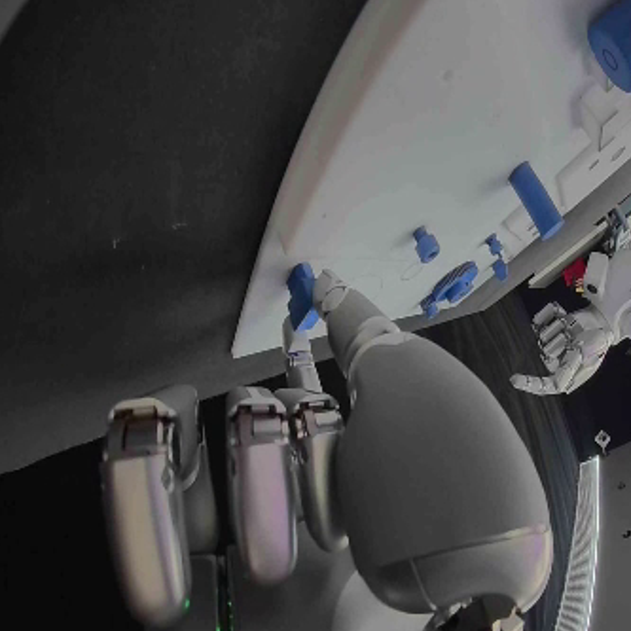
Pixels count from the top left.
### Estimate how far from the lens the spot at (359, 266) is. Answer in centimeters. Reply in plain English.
The spot at (359, 266) lies at roughly 17.3 cm from the camera.

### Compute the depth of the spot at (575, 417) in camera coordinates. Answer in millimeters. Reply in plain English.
The camera is separated from the spot at (575, 417) by 1714 mm.

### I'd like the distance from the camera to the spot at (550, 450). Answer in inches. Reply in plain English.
The depth of the spot at (550, 450) is 49.9 in.

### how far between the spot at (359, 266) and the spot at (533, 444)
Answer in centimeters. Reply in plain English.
The 3D distance between the spot at (359, 266) and the spot at (533, 444) comes to 176.4 cm.

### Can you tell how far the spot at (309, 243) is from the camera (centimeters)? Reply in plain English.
The spot at (309, 243) is at a depth of 11.4 cm.

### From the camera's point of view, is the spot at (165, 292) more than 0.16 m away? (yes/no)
No.

